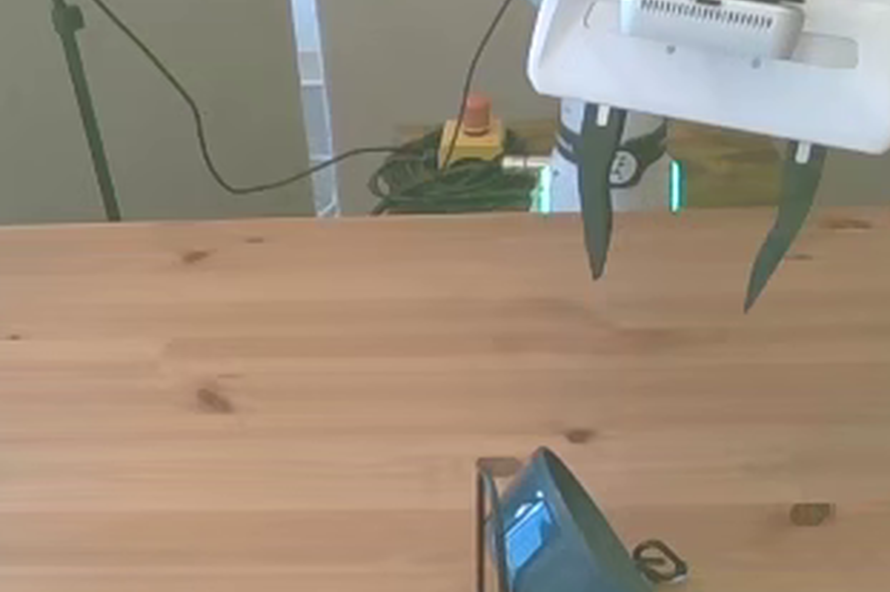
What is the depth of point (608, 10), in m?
0.60
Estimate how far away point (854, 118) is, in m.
0.57
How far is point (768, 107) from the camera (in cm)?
58.0
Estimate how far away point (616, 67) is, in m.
0.60
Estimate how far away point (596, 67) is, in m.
0.61
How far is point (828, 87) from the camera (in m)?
0.57
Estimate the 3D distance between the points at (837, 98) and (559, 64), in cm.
14.6
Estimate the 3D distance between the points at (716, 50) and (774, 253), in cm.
11.3
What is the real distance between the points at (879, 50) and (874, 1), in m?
0.02
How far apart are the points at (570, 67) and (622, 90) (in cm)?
3.1
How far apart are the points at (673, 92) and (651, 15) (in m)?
0.04
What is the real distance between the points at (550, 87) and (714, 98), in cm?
8.9
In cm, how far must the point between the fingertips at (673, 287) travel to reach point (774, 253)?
6.1
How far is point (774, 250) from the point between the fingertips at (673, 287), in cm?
6.2
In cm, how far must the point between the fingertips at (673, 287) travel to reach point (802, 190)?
9.1
